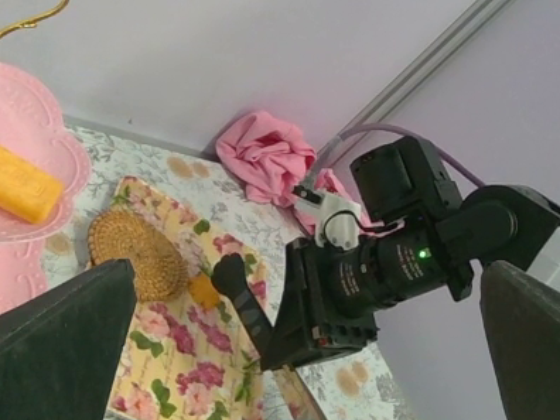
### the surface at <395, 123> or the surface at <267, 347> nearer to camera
the surface at <267, 347>

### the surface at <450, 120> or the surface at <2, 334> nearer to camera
the surface at <2, 334>

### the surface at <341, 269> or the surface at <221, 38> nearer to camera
the surface at <341, 269>

